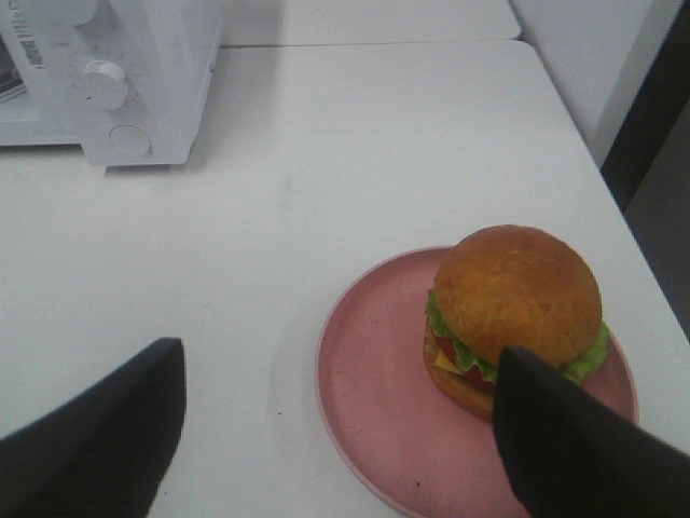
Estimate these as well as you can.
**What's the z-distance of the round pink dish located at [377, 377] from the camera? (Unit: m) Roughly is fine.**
~0.37 m

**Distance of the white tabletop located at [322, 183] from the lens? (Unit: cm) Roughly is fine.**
~52 cm

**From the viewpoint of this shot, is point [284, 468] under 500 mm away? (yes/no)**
Yes

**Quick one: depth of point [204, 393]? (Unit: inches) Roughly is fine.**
~15 in

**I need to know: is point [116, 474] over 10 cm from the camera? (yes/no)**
No

